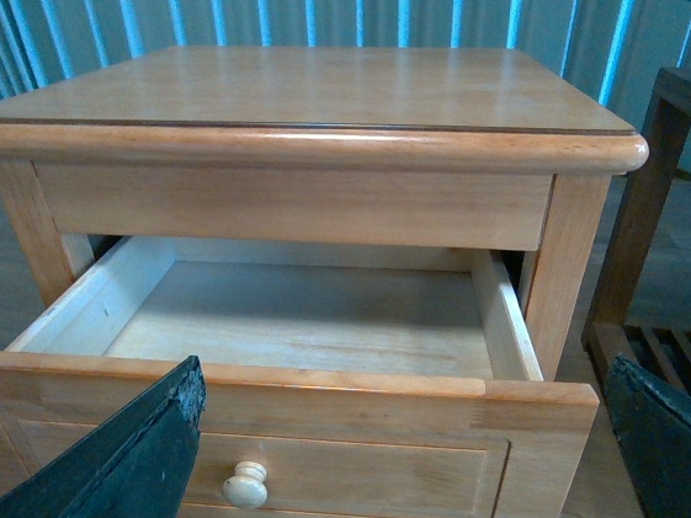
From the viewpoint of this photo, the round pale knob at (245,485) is 27.5 cm away.
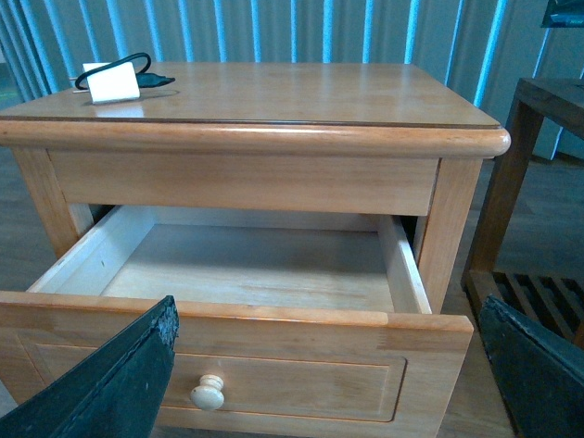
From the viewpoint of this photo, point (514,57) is 146.7 cm away.
